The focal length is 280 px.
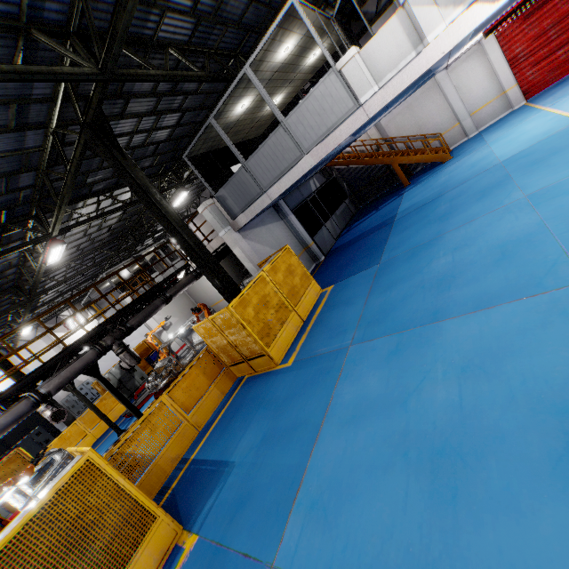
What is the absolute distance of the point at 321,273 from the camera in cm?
1312

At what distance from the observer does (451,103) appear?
15648mm

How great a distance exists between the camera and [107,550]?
4402 mm

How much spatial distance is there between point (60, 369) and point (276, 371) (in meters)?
6.82

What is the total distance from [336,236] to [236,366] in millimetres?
10746

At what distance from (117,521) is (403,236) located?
1050 cm

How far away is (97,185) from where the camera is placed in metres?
12.7

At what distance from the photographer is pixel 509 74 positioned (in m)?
14.1

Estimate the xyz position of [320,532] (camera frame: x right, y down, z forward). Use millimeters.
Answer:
(446, 3066, 3523)

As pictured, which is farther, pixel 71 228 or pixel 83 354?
pixel 71 228

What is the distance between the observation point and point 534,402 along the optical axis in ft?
10.4

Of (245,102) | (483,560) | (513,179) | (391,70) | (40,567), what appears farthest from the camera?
(245,102)

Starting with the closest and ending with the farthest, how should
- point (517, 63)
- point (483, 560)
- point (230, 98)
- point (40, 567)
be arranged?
point (483, 560) → point (40, 567) → point (230, 98) → point (517, 63)

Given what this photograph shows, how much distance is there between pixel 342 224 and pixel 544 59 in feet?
39.4

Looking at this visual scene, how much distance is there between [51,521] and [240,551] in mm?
2860

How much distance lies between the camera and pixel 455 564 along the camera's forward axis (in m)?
2.53

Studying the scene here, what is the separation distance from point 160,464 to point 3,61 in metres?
9.50

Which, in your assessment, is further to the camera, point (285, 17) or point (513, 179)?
point (513, 179)

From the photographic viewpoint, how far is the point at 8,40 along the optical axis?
5605 millimetres

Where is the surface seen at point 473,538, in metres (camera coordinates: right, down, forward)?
(1.72, 2.31, 2.59)

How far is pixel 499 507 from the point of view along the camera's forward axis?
265cm

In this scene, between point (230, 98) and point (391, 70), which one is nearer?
point (391, 70)

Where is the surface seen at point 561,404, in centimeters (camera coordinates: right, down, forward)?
(291, 126, 298)
